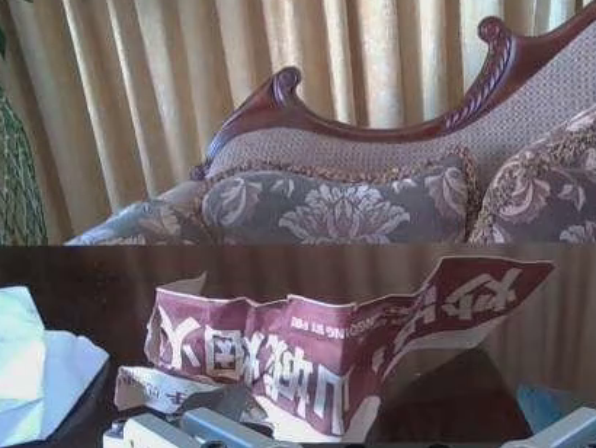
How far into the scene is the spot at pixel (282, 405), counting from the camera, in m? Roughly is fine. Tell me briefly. 0.2m, roughly.
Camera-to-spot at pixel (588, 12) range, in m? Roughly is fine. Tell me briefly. It's roughly 1.4m from the lens.
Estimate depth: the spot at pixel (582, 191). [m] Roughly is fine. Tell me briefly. Estimated at 1.2m.
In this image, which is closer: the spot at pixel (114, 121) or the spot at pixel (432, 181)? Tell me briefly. Should be the spot at pixel (432, 181).
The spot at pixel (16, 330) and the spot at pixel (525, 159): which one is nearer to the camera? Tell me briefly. The spot at pixel (16, 330), by the look of it.
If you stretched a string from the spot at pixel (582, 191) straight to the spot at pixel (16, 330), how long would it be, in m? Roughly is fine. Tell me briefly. Somewhere around 1.2m.
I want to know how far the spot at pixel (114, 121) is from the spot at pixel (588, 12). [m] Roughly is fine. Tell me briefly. Roughly 1.8m.
